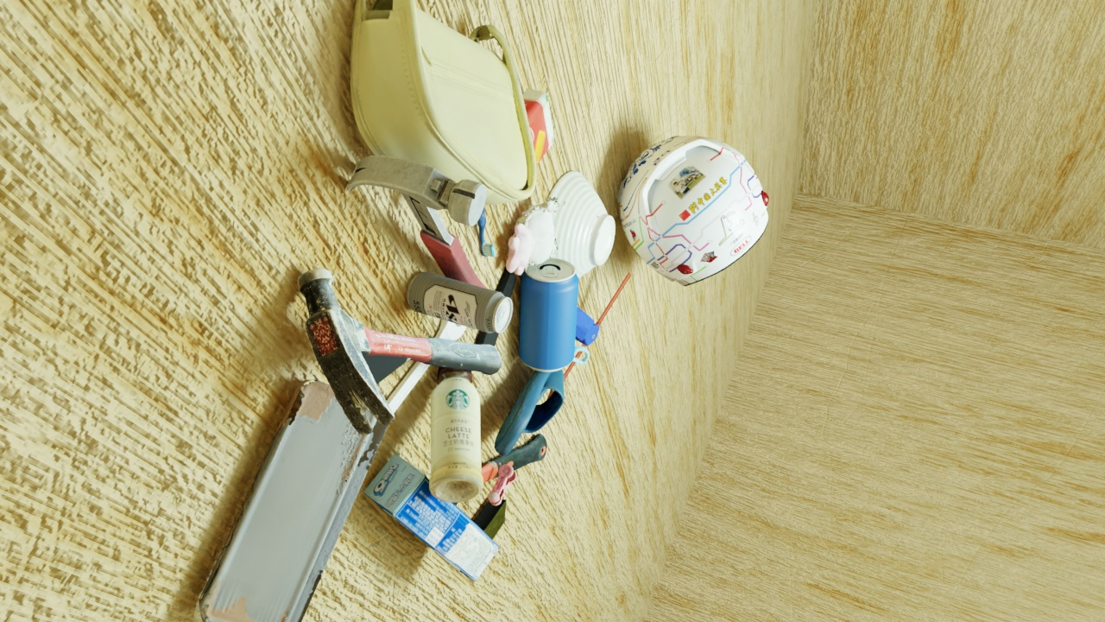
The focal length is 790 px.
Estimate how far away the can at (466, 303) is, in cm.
82.2
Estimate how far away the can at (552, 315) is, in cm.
109.4
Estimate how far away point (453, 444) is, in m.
0.85
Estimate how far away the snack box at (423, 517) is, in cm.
92.4
